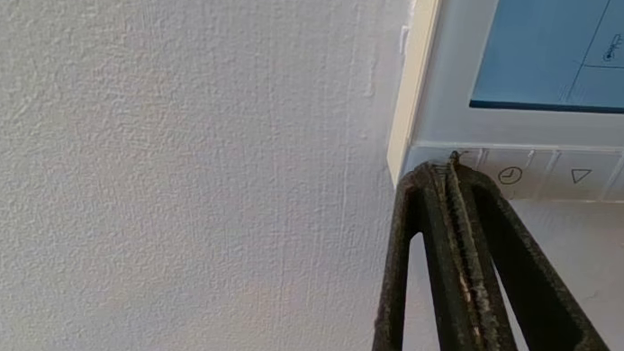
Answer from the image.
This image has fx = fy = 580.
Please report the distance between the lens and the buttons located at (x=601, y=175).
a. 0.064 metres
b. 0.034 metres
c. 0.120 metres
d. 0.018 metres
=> c. 0.120 metres
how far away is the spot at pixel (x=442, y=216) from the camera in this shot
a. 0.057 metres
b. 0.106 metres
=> b. 0.106 metres
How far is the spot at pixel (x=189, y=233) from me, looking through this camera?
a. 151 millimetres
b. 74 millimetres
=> a. 151 millimetres
